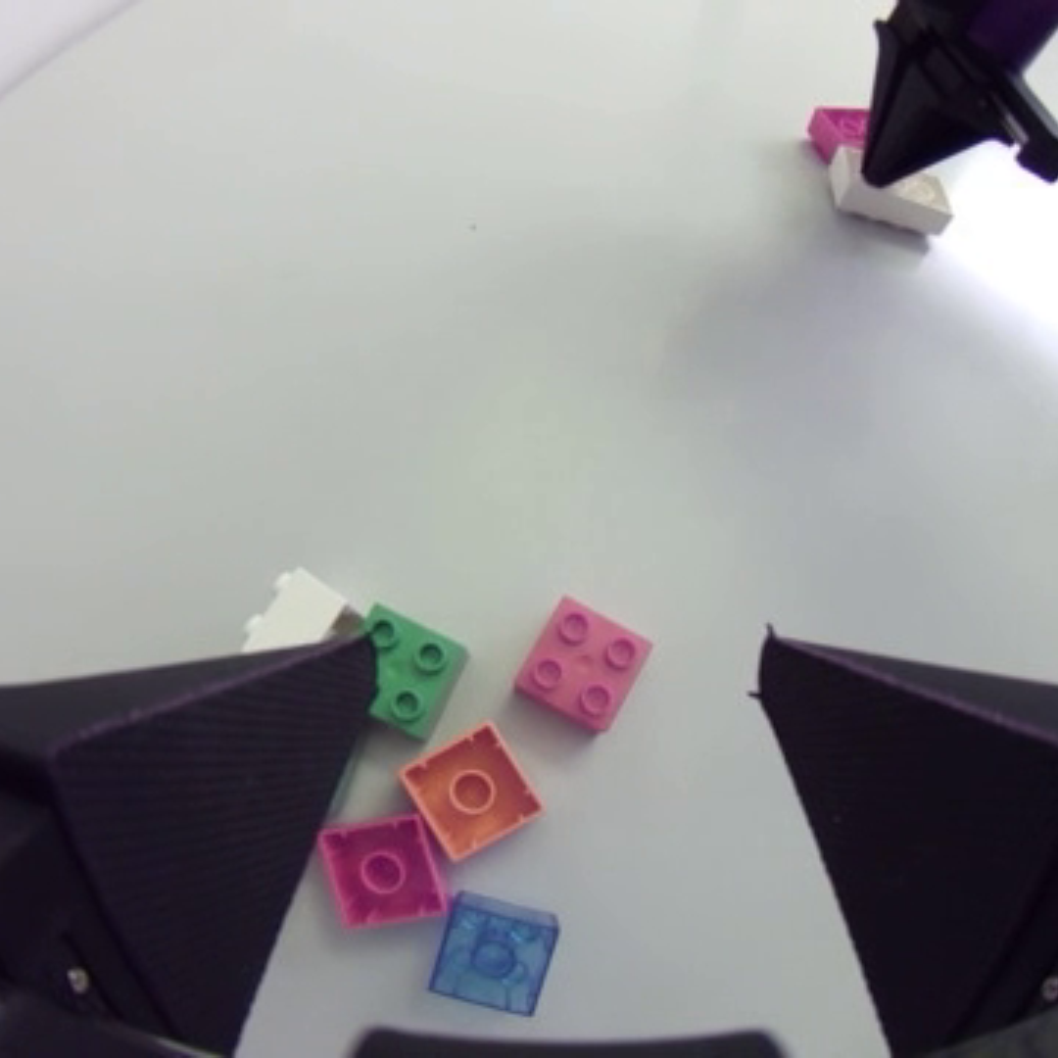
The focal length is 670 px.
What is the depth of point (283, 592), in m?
0.183
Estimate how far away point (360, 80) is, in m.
0.323
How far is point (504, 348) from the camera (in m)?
0.255
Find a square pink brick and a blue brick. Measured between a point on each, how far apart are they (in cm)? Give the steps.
Square pink brick: pixel (589, 656), depth ≈ 19.3 cm
Blue brick: pixel (498, 936), depth ≈ 15.7 cm
Gap in the image plane ≈ 8.1 cm
Depth gap = 19.3 − 15.7 = 3.6 cm
Total distance = √(gap in the image plane² + depth gap²) = √(8.1² + 3.6²) = 8.9 cm
